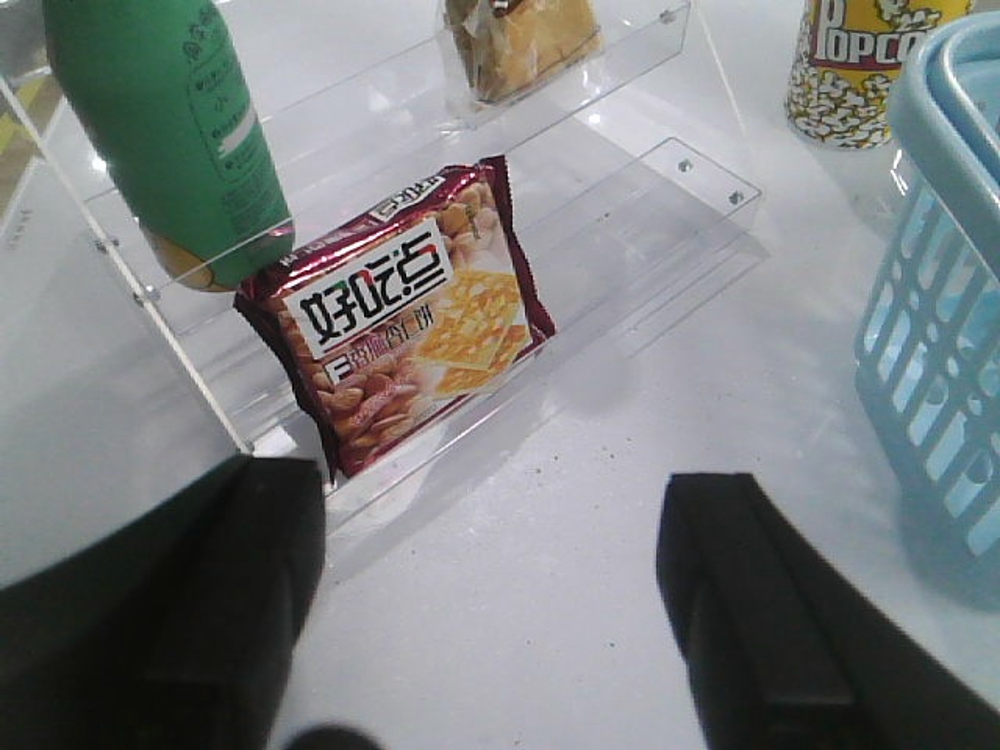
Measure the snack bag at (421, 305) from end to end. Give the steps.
Real size ~ 13.3 cm
Edges: (292, 380), (521, 249)
Size in pixels = sqrt((521 - 292)**2 + (380 - 249)**2) = 264 px
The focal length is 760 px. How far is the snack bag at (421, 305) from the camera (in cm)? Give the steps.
Depth = focal length * real size / size in pixels = 760 * 13.3 / 264 = 38.3 cm
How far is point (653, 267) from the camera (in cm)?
49.7
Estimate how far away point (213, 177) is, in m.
0.315
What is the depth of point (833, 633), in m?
0.078
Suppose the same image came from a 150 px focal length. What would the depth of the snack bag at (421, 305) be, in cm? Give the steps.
Depth = focal length * real size / size in pixels = 150 * 13.3 / 264 = 7.6 cm
